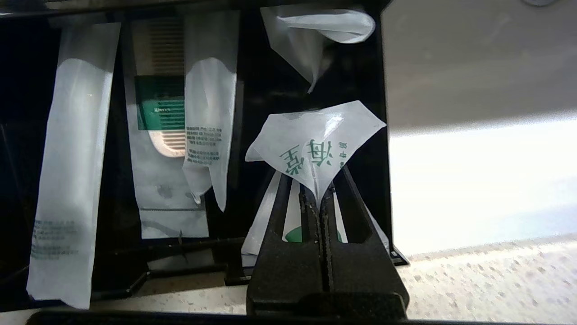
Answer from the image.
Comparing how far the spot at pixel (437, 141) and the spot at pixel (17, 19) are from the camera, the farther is the spot at pixel (437, 141).
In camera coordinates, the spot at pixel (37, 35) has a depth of 13 cm.
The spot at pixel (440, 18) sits 30 cm from the camera.
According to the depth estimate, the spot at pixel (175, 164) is 16 cm from the camera.
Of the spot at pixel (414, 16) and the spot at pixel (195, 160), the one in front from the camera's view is the spot at pixel (195, 160).
